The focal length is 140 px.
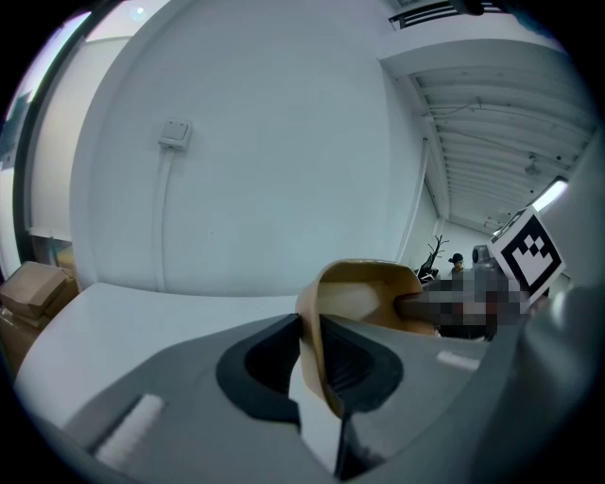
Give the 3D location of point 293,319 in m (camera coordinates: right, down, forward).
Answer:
(-0.008, 0.055, 0.097)

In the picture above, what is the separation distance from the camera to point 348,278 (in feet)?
0.48

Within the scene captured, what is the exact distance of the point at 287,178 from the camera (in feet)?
1.63

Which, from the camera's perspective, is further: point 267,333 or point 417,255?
point 417,255

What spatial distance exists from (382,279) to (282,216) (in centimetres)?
44.4

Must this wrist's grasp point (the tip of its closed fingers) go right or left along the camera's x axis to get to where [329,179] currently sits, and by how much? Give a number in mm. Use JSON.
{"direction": "right", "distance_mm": 104}

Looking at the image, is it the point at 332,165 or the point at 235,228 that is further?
the point at 332,165

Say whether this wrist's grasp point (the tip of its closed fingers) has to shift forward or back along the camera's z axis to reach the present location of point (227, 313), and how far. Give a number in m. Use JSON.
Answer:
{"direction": "forward", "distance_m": 0.269}

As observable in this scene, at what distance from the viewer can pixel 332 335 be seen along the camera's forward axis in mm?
78

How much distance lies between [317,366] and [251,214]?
0.47 meters

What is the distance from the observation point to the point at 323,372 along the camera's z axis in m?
0.08

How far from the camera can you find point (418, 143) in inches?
41.11

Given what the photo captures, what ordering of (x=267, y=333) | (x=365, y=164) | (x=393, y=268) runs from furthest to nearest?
(x=365, y=164)
(x=393, y=268)
(x=267, y=333)

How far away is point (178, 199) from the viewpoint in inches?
12.96

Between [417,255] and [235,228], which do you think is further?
[417,255]

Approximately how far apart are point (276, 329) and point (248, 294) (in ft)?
1.80

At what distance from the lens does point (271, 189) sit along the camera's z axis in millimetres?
481

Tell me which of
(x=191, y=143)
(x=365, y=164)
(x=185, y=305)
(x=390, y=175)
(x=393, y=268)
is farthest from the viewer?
(x=390, y=175)

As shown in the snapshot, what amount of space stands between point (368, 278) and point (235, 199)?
44.3cm

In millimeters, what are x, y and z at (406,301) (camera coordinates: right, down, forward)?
(127, 71, 147)

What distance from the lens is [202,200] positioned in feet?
1.22

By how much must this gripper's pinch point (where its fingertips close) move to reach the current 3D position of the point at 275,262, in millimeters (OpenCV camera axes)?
(-129, 24, 476)

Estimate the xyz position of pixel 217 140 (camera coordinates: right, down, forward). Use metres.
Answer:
(-0.260, -0.312, 0.332)

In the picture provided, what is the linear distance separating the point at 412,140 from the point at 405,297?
1573mm

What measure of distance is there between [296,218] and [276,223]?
0.288 feet

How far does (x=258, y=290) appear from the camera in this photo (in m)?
0.58

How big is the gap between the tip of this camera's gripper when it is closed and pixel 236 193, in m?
0.44
